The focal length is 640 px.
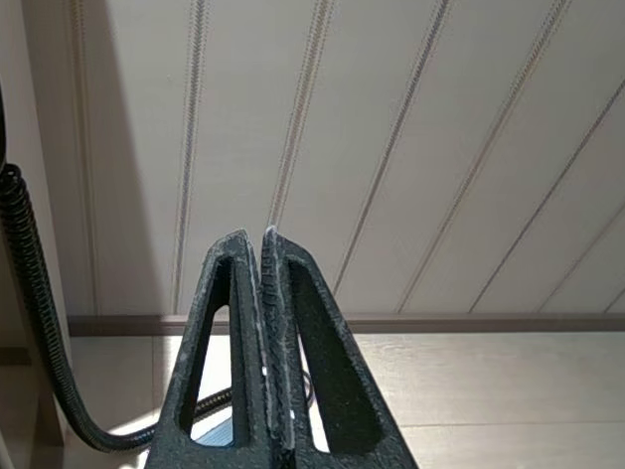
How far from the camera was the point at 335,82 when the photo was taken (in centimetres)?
59.5

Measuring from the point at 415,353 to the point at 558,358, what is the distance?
0.25m

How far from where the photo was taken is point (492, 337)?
45.09 inches

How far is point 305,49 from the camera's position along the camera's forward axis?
571mm

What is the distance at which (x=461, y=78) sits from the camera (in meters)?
0.62

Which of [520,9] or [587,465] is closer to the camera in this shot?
[520,9]

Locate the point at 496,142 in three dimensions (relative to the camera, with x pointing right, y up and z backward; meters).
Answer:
(0.188, 0.095, -0.725)

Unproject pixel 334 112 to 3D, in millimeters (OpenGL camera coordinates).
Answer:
(17, 113, -624)

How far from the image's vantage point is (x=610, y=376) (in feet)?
3.82

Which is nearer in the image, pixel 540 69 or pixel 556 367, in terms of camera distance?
pixel 540 69

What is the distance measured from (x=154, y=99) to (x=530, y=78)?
358 mm

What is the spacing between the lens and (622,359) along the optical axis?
47.31 inches

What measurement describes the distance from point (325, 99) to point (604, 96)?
0.31 m

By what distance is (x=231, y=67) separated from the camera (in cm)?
58.7

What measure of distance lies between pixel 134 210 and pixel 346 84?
0.31m

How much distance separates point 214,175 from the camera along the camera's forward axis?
0.69m

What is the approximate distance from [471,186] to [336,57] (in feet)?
0.90

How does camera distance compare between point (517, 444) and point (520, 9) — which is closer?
point (520, 9)

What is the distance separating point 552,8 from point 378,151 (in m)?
0.19

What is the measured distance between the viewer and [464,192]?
2.577 feet

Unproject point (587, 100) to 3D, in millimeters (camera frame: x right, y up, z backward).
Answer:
(279, 136, -729)
